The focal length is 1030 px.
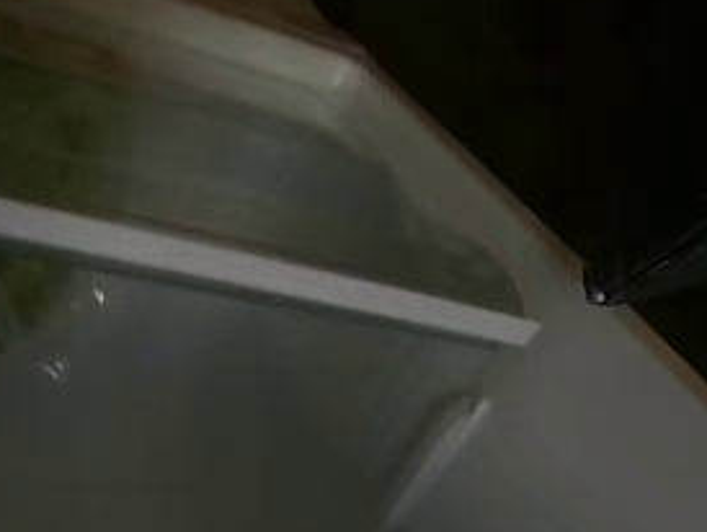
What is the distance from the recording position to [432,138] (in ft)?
1.78

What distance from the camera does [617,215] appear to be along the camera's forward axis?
11.1cm

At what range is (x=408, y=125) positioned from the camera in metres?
0.56

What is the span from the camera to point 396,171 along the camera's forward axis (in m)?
0.56

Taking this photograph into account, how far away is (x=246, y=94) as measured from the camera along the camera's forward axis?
599mm
